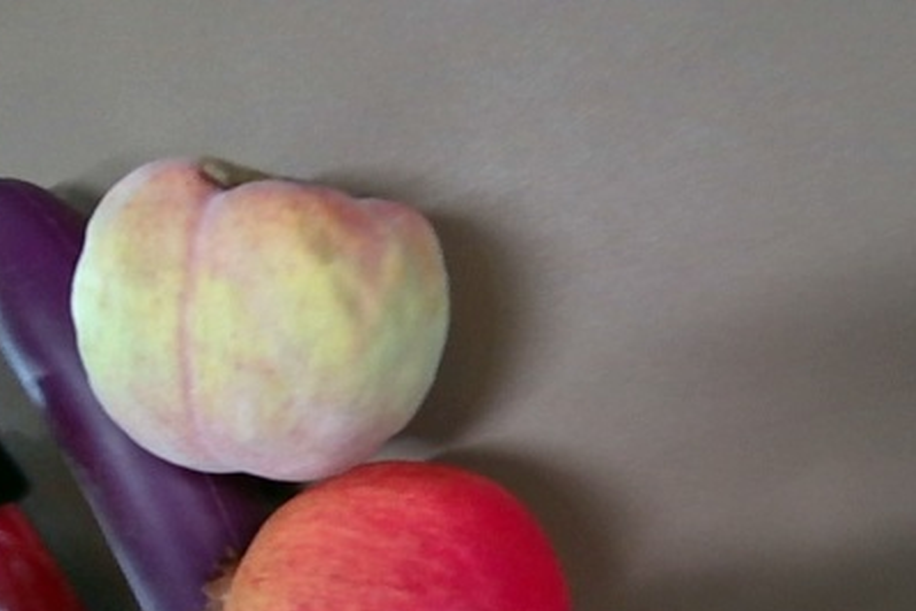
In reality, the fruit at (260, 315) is 3.0 inches wide.
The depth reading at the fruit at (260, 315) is 6.7 inches.
